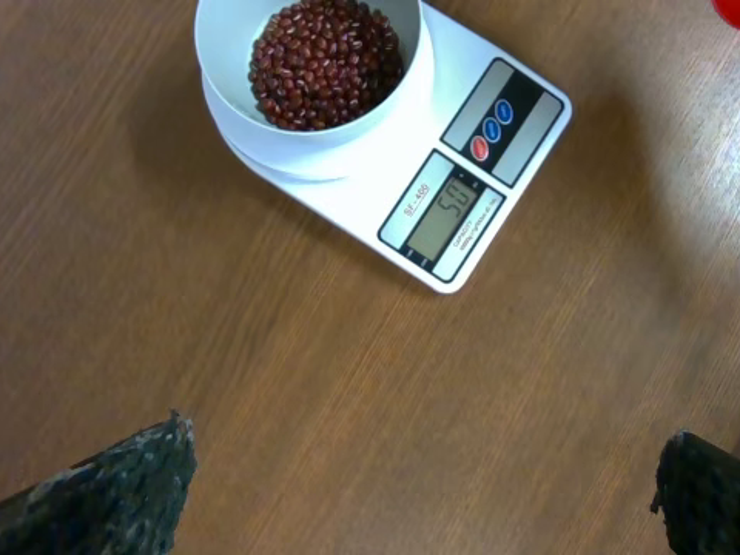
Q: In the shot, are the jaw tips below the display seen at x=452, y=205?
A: yes
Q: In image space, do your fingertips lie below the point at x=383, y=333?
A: yes
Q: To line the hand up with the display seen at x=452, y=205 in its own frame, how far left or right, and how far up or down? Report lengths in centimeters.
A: right: 1.2 centimeters, then down: 2.6 centimeters
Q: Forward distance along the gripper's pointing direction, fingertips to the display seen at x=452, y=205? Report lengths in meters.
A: around 0.233 meters
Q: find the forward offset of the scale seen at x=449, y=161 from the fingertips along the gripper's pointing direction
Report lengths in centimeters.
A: around 24.6 centimeters
